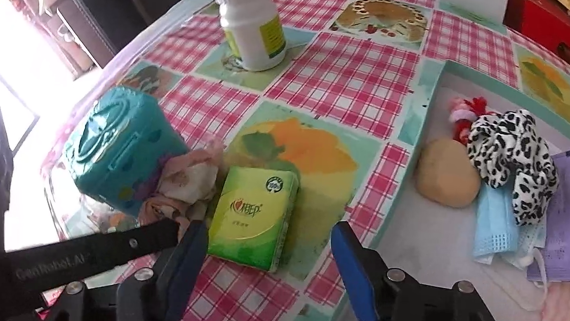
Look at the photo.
Would a block dropped immediately to the image-left of the tan sponge crowd the space between the tan sponge and the white pill bottle at (252, 23)?
Yes
To swap the places of the green tissue pack and the tan sponge, which way in the image must the green tissue pack move, left or right?
Right
Suppose the photo is turned upside down. Does the green tissue pack end up nearer the bottom than the white pill bottle at (252, 23)?
No
Scanning the photo from top to bottom, which of the tan sponge or the white pill bottle at (252, 23) would you reach first?
The white pill bottle
To set a cup down right next to the teal box at (118, 148), which side of the image should it go on, left or right?
Left
One statement says the teal box at (118, 148) is right of the image centre; another says it is left. Which should be accepted, the second or the first?
The second
